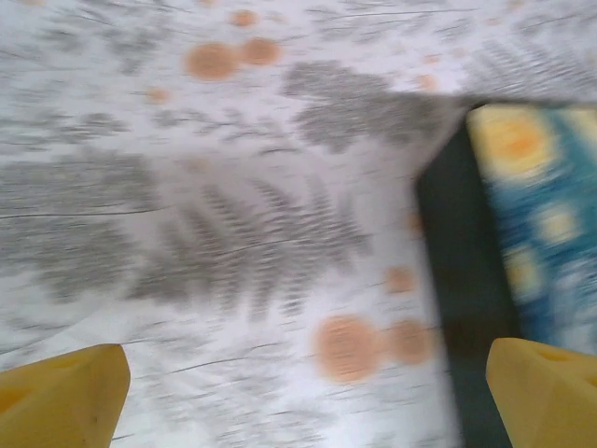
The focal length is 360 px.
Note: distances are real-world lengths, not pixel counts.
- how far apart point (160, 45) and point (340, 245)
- That's roughly 21.6 cm.
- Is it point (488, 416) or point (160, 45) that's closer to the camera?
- Point (488, 416) is closer to the camera.
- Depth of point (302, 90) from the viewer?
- 29.0 cm, roughly.
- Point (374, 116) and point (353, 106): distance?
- About 1.9 cm.
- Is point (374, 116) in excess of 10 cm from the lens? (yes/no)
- Yes
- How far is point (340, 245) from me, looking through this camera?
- The depth is 24.7 cm.
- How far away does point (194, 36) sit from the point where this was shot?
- That's 29.8 cm.
